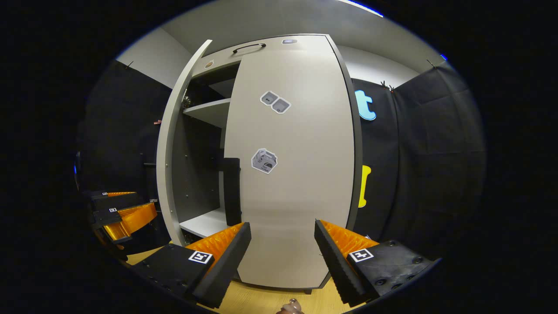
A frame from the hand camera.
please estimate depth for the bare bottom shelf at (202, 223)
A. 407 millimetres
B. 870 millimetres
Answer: A
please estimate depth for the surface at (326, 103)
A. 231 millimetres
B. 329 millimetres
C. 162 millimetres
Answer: A
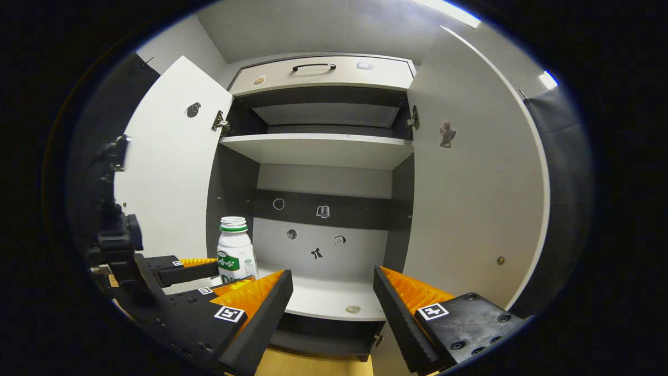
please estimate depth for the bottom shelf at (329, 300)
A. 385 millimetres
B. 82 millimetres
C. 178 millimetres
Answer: A
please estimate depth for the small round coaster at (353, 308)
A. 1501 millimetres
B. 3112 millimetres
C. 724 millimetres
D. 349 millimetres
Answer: D
